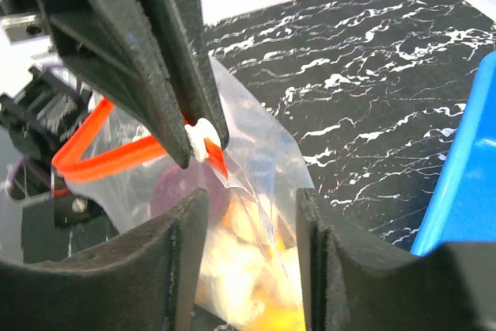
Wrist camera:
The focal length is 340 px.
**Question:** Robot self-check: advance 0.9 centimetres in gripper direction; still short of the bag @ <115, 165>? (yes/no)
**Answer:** Yes.

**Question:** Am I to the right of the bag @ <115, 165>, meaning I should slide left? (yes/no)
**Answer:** Yes.

